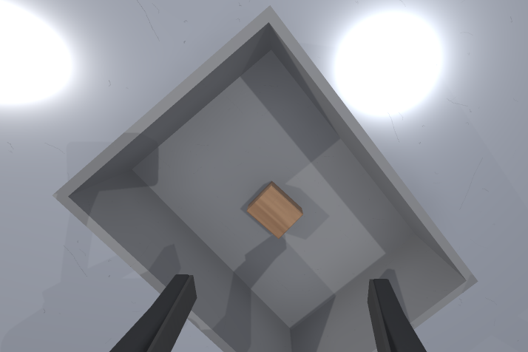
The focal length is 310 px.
the bin @ (223, 162) distance from fingertips = 4.8 inches
the block @ (275, 210) from gripper fingertips = 3.5 inches
fingers to the surface at (449, 14) forward along the tool axis = 5.8 inches
sideways offset of the surface at (449, 14) from fingertips = right 4.5 inches
